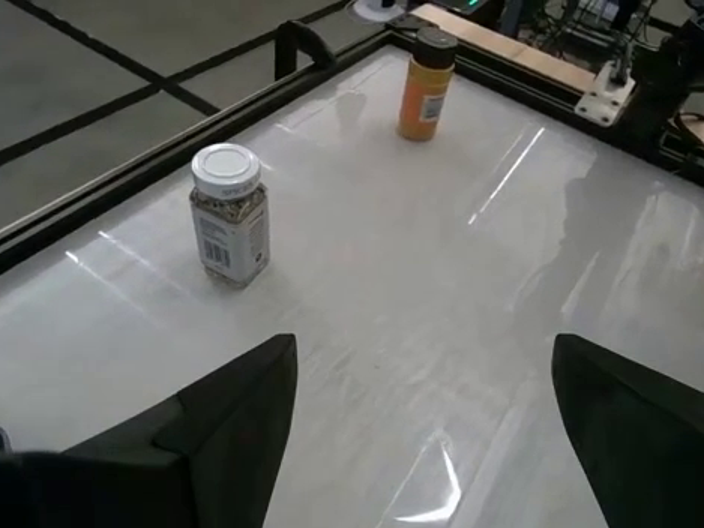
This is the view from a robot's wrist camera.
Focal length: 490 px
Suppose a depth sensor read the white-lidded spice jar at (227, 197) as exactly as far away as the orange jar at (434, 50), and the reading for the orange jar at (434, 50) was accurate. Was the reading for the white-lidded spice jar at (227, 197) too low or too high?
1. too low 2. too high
2. too high

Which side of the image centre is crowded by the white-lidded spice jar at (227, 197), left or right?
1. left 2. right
1. left

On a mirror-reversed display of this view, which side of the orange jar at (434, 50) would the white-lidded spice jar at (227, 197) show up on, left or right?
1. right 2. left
1. right

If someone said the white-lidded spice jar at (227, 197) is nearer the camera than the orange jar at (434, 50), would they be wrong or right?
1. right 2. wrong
1. right

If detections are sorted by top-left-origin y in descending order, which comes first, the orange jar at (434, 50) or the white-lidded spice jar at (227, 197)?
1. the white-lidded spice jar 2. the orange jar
1. the white-lidded spice jar

